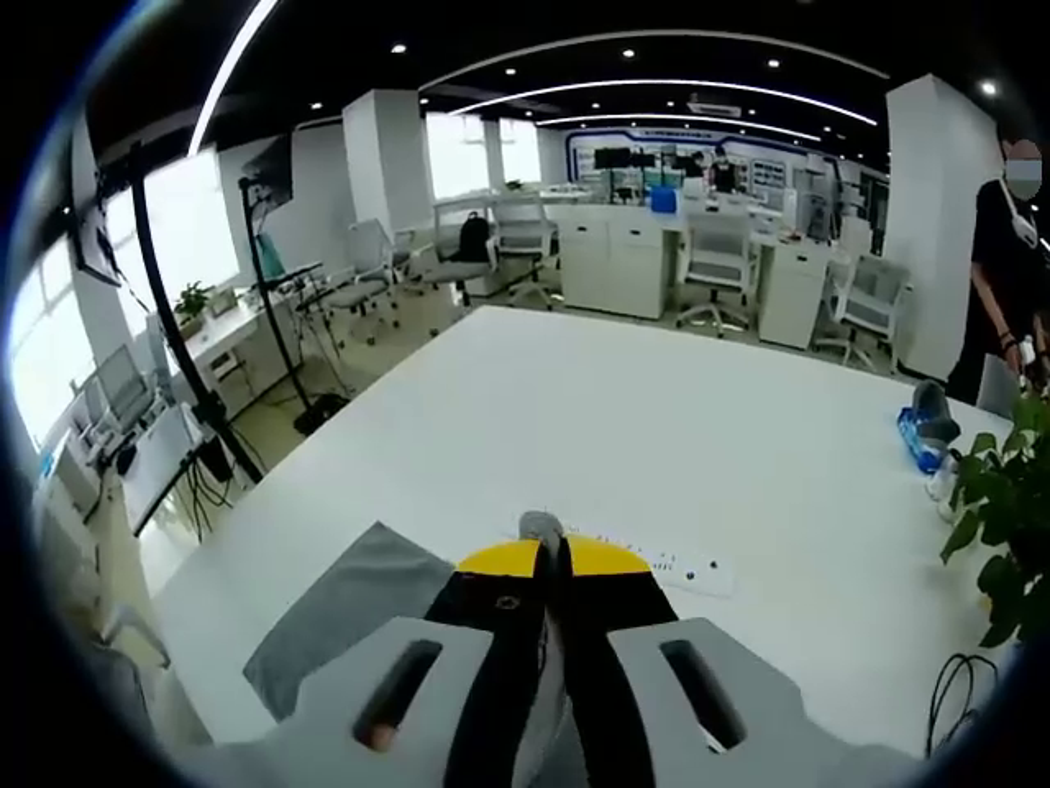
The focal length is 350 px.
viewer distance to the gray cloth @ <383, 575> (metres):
0.356
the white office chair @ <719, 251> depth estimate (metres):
2.027
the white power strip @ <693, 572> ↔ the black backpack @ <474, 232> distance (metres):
2.625
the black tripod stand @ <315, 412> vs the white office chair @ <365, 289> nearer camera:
black tripod stand
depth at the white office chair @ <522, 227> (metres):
2.534
